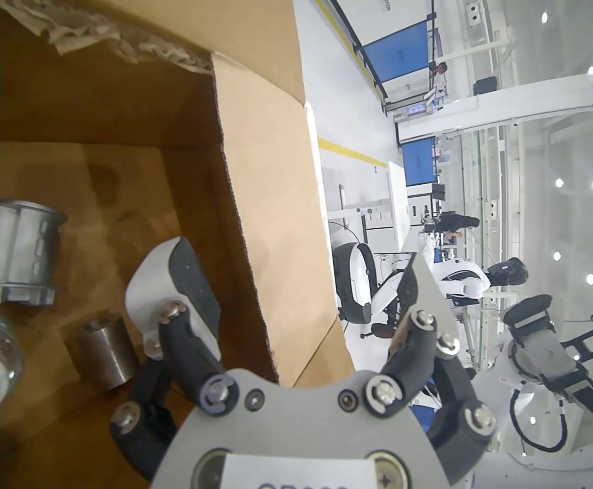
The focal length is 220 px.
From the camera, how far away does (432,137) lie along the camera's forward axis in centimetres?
531.6

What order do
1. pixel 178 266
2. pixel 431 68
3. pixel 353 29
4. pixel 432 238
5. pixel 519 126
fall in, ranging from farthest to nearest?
pixel 519 126 > pixel 431 68 > pixel 353 29 > pixel 432 238 > pixel 178 266

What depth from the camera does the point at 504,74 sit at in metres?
4.022

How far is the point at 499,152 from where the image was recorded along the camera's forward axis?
4850mm

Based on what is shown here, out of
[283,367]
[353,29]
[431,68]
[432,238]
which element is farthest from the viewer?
[431,68]

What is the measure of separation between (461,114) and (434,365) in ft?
20.234

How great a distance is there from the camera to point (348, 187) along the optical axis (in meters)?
2.635

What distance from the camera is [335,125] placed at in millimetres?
2410

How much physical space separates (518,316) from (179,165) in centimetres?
44.6

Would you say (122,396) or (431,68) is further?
(431,68)

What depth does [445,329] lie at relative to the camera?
82 mm

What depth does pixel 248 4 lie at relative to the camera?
138 mm

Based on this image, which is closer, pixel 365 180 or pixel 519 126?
pixel 365 180

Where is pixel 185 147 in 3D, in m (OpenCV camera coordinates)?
(-0.135, -0.111, 0.247)

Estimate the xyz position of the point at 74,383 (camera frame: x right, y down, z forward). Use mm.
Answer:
(-190, 115, 167)

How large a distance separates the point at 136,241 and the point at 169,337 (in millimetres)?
198

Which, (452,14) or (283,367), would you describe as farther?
(452,14)

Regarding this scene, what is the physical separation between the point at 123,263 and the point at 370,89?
4649 mm

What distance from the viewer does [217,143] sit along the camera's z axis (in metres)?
0.245

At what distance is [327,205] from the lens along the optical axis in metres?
2.116

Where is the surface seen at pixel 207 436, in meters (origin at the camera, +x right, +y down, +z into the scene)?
(-0.023, 0.046, 0.050)

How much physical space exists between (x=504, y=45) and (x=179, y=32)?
21.506 feet

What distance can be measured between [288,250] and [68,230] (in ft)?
0.596
